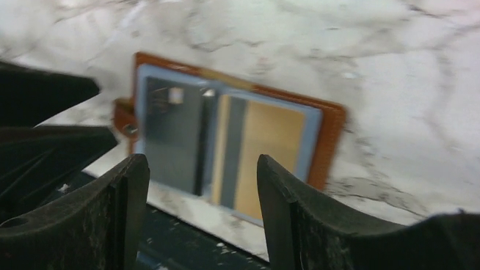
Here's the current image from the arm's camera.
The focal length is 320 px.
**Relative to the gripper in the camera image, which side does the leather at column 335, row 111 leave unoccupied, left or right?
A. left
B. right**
A

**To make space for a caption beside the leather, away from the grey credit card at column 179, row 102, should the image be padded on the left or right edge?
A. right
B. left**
A

